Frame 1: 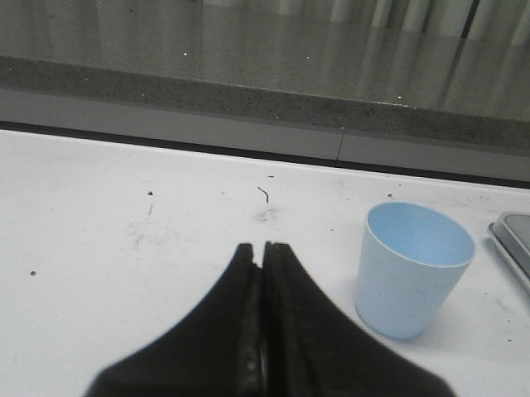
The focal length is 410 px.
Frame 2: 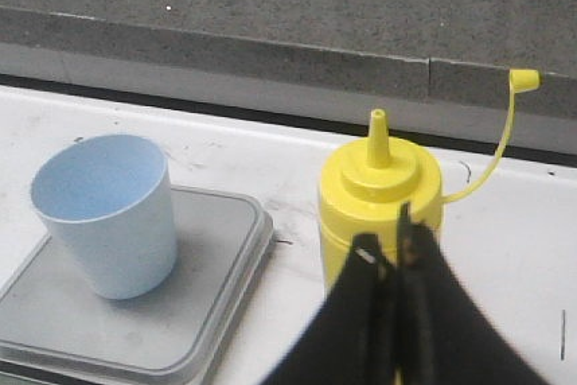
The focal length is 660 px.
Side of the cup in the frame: left.
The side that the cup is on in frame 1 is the right.
